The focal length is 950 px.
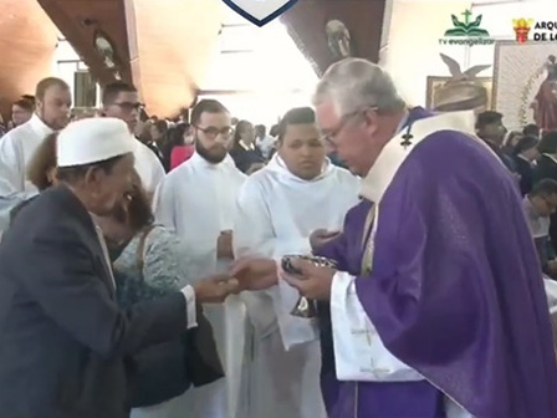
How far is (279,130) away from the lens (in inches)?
174

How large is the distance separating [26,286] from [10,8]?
16.2m

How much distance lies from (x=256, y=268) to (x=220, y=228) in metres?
1.73

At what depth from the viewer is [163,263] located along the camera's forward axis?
313cm

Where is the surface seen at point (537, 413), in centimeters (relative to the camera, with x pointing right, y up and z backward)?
(64, -50, -236)

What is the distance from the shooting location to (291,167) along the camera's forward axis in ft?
14.0

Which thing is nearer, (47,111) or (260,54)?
(47,111)

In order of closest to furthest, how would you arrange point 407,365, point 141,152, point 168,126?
point 407,365, point 141,152, point 168,126

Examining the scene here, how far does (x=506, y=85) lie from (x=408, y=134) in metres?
11.7

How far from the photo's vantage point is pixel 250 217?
4276mm

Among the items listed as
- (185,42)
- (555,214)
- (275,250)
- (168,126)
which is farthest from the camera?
(185,42)

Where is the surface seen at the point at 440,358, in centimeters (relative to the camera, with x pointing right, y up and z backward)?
(39, -36, -229)

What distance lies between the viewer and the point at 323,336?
10.0 ft

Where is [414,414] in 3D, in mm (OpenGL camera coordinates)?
(345, -522, -2426)

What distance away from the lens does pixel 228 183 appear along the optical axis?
4867mm

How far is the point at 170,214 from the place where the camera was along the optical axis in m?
4.74

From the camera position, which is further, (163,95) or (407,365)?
(163,95)

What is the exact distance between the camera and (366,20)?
31.1 ft

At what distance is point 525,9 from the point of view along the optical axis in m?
14.0

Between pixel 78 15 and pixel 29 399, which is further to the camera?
pixel 78 15

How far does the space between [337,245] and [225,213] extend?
74.4 inches

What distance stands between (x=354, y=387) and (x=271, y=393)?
5.75 ft

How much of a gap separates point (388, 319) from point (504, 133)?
17.0 ft
